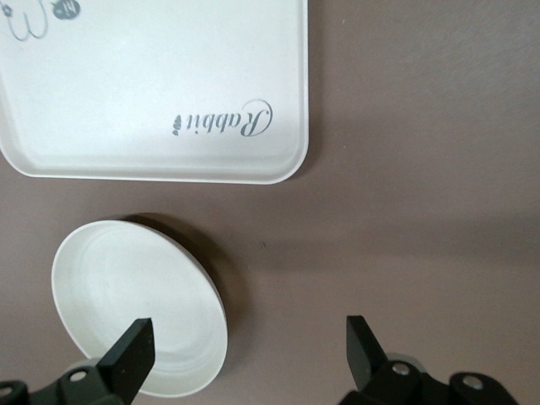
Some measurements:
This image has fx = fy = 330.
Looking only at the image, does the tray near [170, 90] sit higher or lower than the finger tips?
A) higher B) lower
A
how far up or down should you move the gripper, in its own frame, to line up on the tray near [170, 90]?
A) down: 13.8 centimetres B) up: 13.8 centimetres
B
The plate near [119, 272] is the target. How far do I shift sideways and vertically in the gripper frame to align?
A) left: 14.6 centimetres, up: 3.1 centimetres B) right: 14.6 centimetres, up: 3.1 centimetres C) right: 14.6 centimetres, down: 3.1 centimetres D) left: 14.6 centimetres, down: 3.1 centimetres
D
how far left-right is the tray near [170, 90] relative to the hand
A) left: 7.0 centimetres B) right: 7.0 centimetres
A
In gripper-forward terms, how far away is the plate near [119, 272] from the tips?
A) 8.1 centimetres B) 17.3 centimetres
B
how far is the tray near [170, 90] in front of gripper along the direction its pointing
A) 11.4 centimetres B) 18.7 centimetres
A
